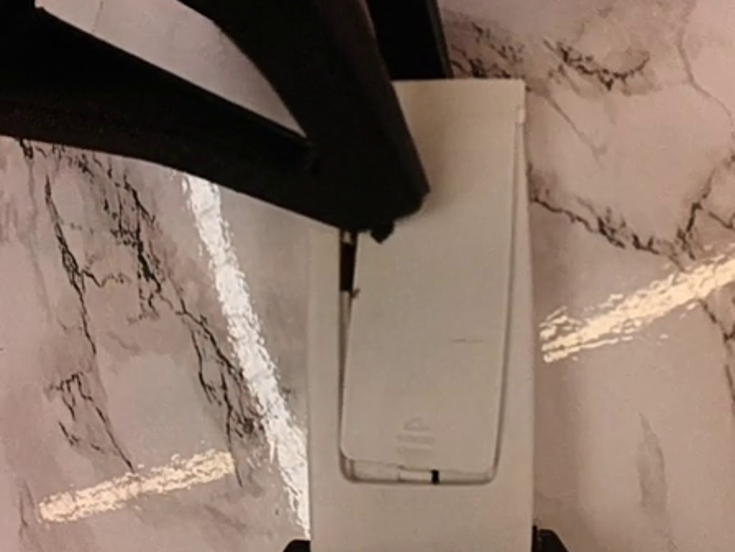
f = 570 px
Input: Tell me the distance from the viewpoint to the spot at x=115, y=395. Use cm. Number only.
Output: 11.7
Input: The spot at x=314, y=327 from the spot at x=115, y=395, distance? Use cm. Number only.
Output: 6.1
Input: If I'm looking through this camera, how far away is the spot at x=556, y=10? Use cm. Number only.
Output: 10.6
